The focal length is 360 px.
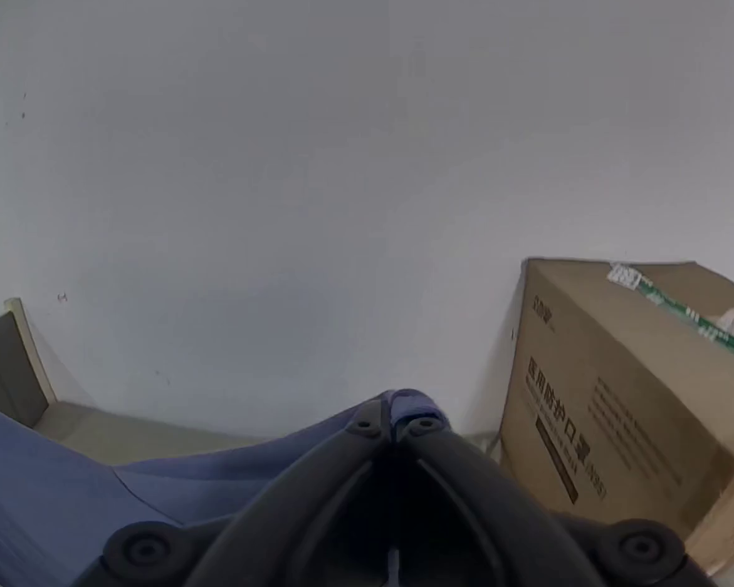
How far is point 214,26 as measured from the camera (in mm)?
563

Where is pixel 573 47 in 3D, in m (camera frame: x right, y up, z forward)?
(0.438, 0.518, 0.546)

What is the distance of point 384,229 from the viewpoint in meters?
0.724

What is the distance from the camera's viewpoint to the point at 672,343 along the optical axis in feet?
1.228

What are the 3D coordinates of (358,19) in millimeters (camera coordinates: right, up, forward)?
(-25, 537, 560)

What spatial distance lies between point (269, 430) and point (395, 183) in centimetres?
72.5

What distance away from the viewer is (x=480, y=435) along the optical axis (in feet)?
2.983

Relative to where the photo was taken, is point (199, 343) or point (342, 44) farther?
point (199, 343)

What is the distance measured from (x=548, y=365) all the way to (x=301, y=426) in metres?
0.639

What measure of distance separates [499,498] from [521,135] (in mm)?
737

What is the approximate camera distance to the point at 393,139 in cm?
65.4

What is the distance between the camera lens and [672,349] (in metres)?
0.362

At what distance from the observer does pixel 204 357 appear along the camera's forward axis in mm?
852

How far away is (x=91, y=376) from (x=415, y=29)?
130.8 centimetres

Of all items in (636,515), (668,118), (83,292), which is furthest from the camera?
(83,292)

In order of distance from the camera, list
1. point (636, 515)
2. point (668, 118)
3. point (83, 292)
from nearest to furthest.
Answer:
point (636, 515)
point (668, 118)
point (83, 292)

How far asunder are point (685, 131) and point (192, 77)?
1.176 m

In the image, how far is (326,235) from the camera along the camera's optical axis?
73.1cm

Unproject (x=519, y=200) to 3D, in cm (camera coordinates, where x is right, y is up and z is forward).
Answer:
(32.3, 19.3, 68.7)

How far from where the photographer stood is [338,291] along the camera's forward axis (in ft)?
2.551

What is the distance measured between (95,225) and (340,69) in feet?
2.340

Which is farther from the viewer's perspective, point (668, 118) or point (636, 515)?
point (668, 118)

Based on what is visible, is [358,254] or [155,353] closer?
[358,254]
